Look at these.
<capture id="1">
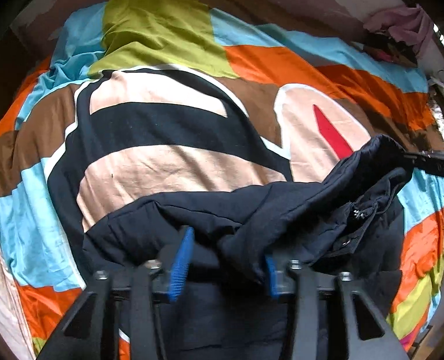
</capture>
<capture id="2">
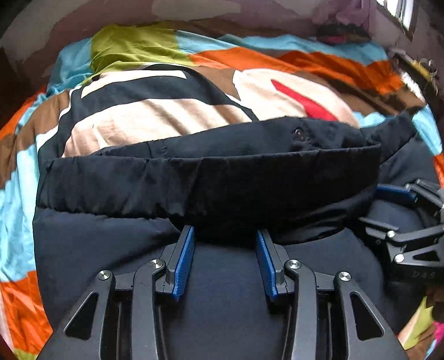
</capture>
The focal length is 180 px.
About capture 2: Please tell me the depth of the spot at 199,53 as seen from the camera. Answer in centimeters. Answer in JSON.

{"value_cm": 37.0}

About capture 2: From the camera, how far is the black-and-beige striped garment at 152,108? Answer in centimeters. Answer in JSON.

{"value_cm": 19.8}

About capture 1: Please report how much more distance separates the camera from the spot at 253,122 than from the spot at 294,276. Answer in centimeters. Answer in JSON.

{"value_cm": 14.7}

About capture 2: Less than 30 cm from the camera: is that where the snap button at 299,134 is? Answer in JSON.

{"value": true}

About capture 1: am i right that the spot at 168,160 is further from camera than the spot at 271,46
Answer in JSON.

{"value": false}

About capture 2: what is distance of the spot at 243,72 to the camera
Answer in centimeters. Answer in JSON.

{"value_cm": 35.4}

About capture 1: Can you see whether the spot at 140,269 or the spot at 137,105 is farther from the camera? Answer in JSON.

{"value": "spot at 137,105"}

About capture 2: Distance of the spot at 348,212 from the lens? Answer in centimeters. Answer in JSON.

{"value_cm": 10.9}

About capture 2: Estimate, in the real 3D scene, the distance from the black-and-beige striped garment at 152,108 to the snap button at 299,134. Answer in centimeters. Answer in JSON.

{"value_cm": 17.2}

